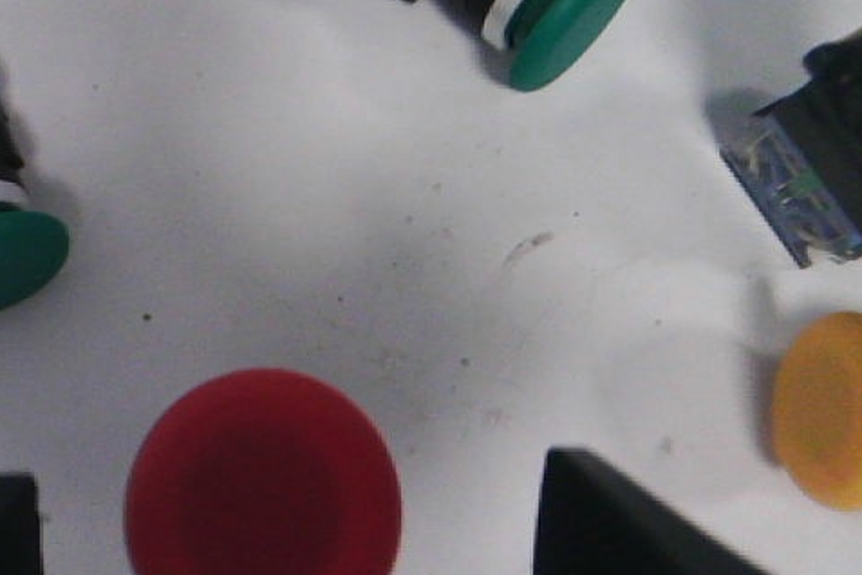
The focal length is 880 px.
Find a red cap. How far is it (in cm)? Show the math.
Position in the image: (264, 512)
Edge pixels: (125, 515), (400, 515)
Apparent span = 400 - 125 = 275 px
True span ≈ 4.1 cm
Depth = focal length · true span / apparent span = 880 · 4.1 / 275 = 13.1 cm
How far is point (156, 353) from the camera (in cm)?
20.1
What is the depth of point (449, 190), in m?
0.220
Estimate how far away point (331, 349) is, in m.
0.204
